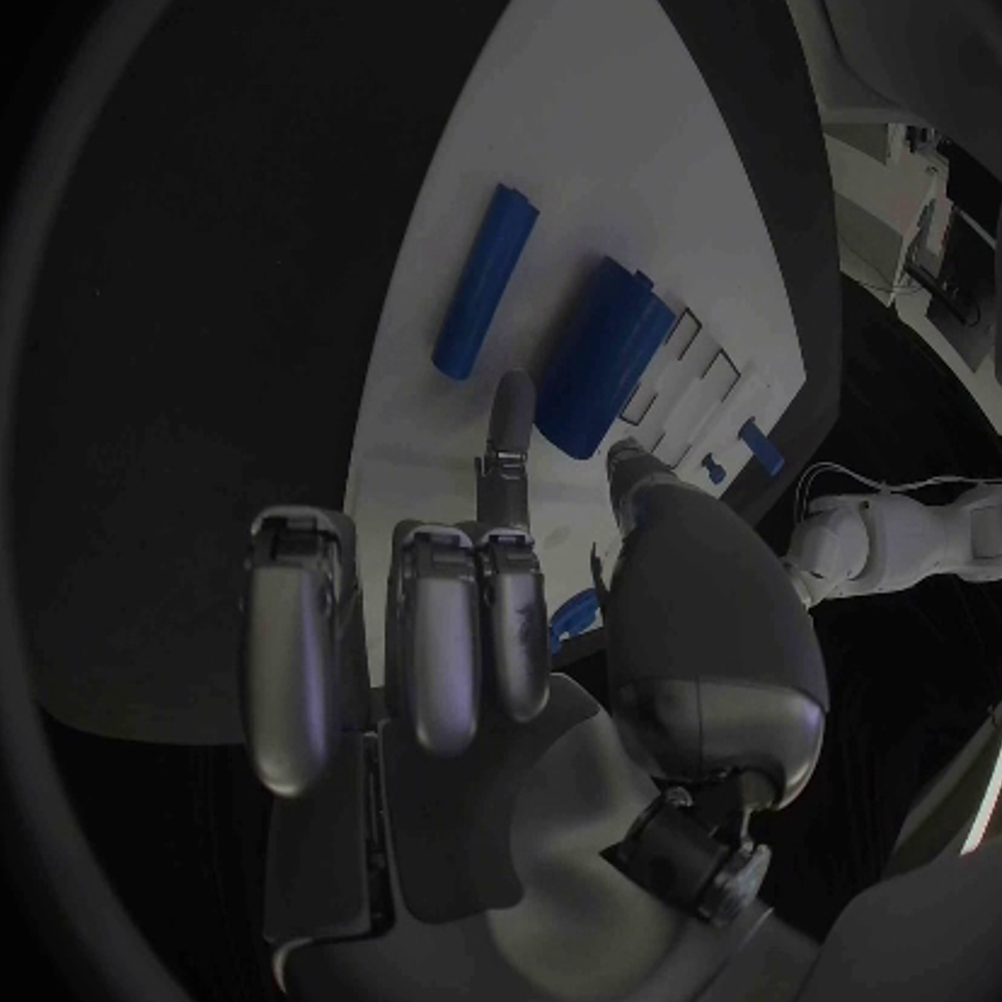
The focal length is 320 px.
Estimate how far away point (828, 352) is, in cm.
29.0
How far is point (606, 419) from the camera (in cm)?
12.1
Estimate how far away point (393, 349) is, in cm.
9.9
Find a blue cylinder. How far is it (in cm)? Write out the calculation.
Position in the image: (509, 219)
Opposite edges: (448, 373), (519, 194)
Apparent span = sqrt((519 - 448)^2 + (373 - 194)^2) = 193 px
Actual span: about 4.9 cm
Distance = focal length * actual span / apparent span = 320 * 4.9 / 193 = 8.1 cm
